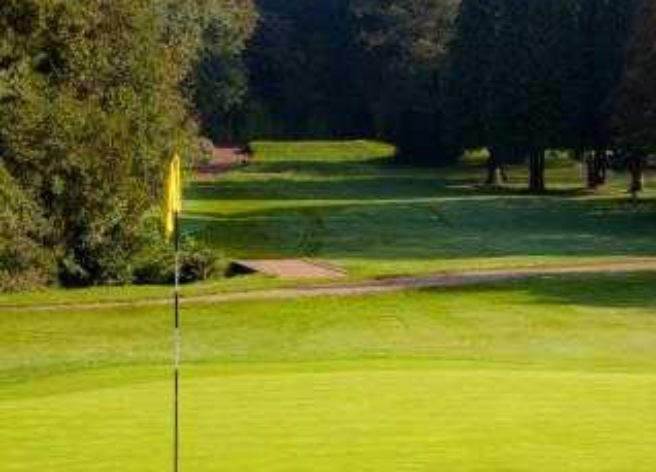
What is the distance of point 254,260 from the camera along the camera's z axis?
181 feet

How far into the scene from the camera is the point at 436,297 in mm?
42676

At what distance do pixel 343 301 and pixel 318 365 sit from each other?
16.6 m

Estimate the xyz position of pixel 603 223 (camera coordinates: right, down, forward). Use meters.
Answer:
(13.84, -0.62, 71.38)

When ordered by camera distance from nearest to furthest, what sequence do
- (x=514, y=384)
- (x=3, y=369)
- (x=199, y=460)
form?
1. (x=199, y=460)
2. (x=514, y=384)
3. (x=3, y=369)

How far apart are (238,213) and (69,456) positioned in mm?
64400

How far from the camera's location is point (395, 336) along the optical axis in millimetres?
34056

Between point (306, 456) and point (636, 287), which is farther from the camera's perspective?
point (636, 287)

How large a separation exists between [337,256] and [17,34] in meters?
16.6

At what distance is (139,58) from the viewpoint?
49288 mm

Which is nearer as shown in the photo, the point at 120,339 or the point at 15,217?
the point at 120,339

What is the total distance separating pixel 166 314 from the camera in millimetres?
38899

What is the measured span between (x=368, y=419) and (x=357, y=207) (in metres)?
62.9

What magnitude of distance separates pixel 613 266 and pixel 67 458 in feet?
128

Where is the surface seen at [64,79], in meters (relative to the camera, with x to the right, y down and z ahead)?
(-8.94, -5.33, 48.08)

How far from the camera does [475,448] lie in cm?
1347

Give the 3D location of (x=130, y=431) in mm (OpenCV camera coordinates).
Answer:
(-2096, 2083, 15148)

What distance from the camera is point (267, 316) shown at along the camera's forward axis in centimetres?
3826

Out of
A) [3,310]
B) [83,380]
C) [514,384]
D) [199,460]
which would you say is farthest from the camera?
[3,310]

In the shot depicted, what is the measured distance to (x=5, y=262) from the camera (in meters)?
45.0

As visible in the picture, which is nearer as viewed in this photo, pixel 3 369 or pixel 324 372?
pixel 324 372

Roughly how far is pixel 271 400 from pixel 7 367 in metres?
11.8

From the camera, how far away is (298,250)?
5975 cm
